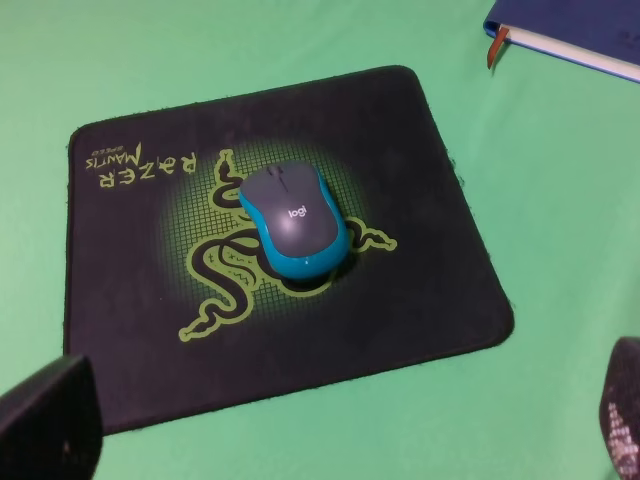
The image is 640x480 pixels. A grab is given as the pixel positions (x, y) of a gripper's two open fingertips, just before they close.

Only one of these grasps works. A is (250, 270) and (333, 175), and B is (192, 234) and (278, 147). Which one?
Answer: A

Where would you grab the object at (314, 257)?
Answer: [[241, 245], [350, 207]]

